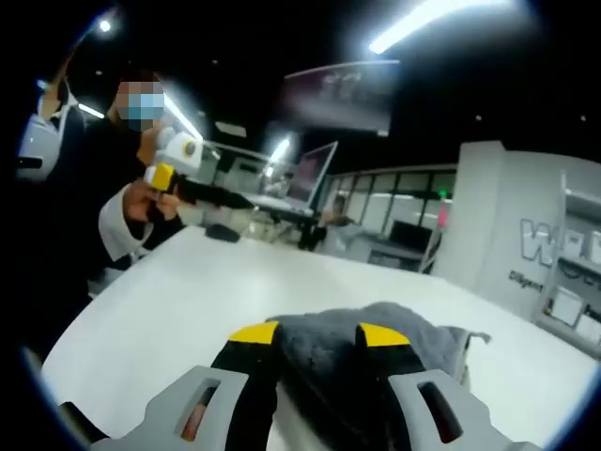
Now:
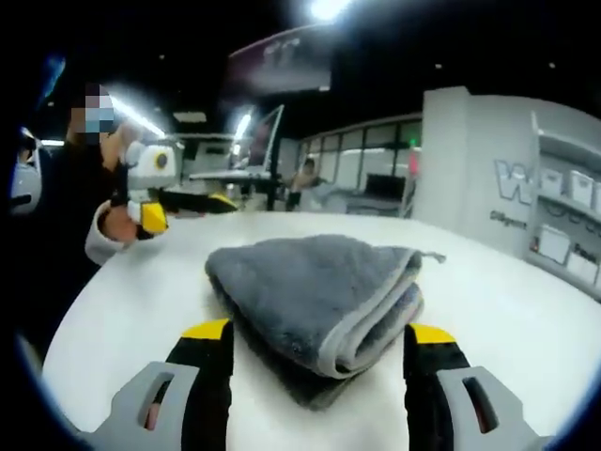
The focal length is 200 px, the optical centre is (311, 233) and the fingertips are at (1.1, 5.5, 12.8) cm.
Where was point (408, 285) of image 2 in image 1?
[463, 368]
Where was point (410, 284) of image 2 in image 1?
[464, 367]
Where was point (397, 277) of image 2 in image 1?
[458, 362]
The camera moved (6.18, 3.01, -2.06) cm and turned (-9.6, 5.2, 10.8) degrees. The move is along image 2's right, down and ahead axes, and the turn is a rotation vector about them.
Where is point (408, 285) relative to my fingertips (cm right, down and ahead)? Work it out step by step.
Match in image 1: (463, 368)
Lens distortion: too large to triangulate
Depth ≈ 16.4 cm
Right of the camera ≈ 8.9 cm
Down from the camera ≈ 4.7 cm
Offset = (right, down, depth) - fingertips = (8.9, 4.7, 16.4) - (1.1, 5.5, 12.8) = (7.8, -0.8, 3.6) cm
If I closed now, would that point be between the fingertips? no
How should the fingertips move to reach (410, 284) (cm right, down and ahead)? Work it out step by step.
Match in image 1: (464, 367)
Lens distortion: too large to triangulate
Depth ≈ 16.8 cm
Right of the camera ≈ 9.3 cm
Down from the camera ≈ 4.8 cm
Offset = (right, down, depth) - fingertips = (9.3, 4.8, 16.8) - (1.1, 5.5, 12.8) = (8.2, -0.7, 4.0) cm
If I closed now, would that point be between the fingertips? no
